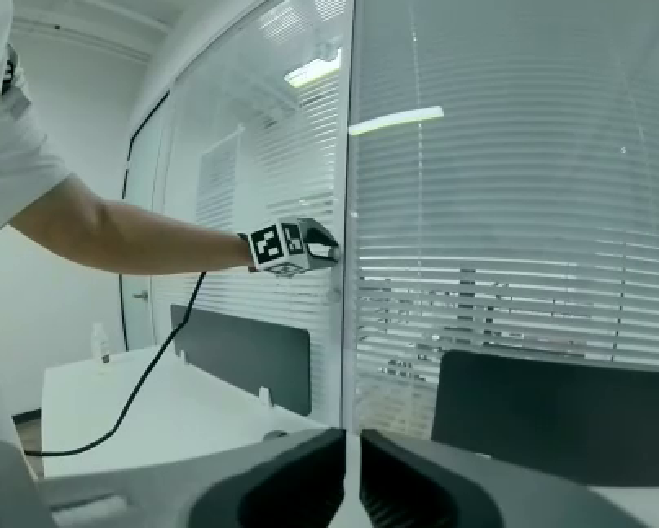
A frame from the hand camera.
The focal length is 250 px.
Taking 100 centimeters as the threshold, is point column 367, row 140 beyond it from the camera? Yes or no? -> No
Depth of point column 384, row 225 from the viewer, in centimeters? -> Around 51.9 centimeters
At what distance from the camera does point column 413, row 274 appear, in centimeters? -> Around 47.3 centimeters
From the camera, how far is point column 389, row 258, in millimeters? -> Around 506 millimeters
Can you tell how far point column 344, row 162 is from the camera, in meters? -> Around 0.556 meters
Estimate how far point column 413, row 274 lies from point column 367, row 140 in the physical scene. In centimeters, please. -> Around 32.8 centimeters
